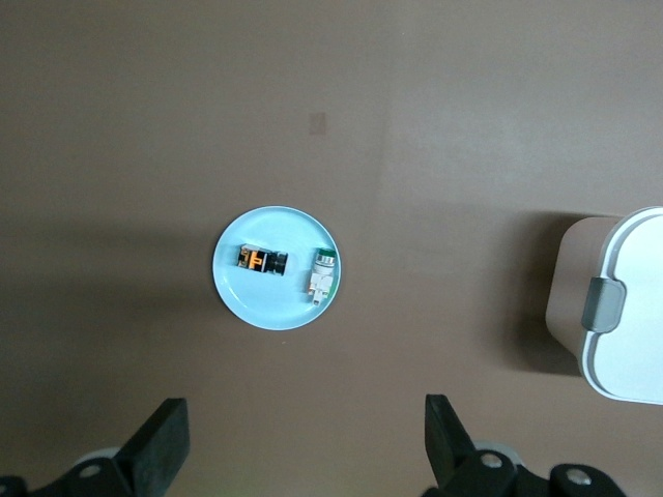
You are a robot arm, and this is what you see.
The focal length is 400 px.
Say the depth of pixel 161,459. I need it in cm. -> 12.6 centimeters or so.
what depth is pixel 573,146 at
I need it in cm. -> It's 57.9 centimeters away.
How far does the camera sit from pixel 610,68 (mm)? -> 561 millimeters.
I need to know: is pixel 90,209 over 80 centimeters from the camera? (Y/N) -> N
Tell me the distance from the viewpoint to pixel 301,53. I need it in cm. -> 54.8 centimeters or so.
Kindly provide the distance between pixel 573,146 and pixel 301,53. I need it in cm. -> 41.1 centimeters
